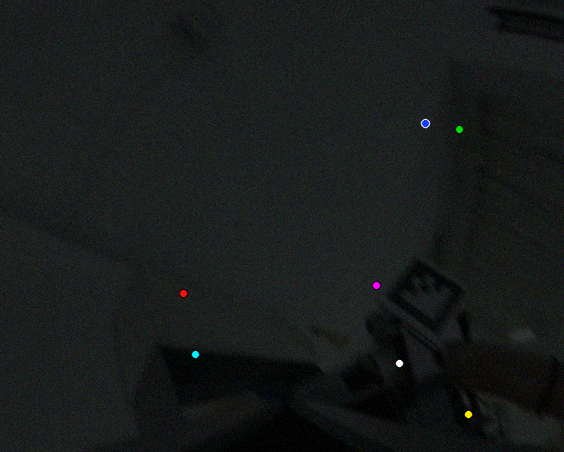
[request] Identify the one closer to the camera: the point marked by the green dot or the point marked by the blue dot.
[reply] The point marked by the blue dot.
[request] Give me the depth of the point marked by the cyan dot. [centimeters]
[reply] Around 16.7cm.
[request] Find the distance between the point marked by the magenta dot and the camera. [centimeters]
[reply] Around 147.3cm.
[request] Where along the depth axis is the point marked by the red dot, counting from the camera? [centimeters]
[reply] Around 24.9cm.
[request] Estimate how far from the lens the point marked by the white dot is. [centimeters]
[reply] Around 16.0cm.
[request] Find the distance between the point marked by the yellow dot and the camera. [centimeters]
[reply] Around 11.8cm.
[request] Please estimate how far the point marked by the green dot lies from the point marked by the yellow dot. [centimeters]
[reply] Around 205.7cm.
